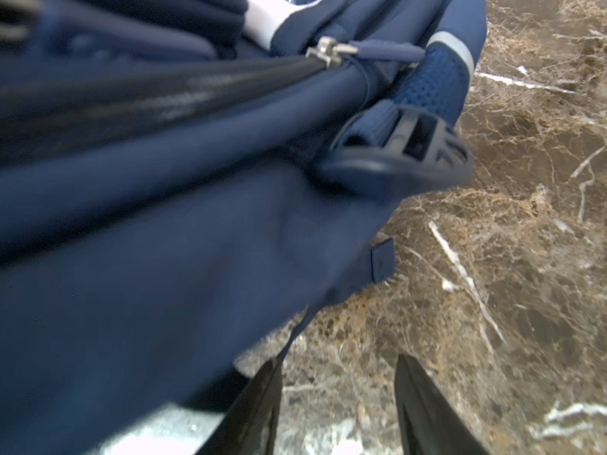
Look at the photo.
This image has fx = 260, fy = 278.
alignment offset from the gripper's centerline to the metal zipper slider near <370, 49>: right by 9 millimetres; up by 99 millimetres
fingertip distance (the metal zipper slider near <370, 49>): 106 millimetres
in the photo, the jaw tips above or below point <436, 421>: above
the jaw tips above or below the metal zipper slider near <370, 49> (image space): below
